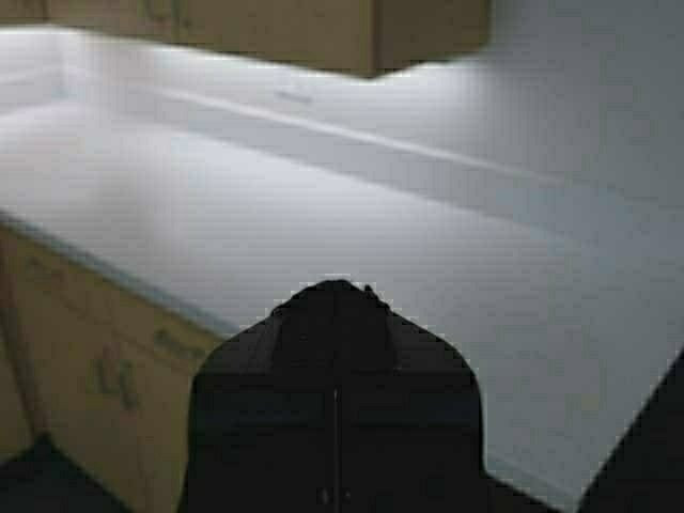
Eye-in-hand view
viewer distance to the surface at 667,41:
1.1 metres
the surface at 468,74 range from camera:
1.3 metres
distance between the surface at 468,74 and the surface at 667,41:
0.3 metres
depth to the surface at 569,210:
1.3 metres
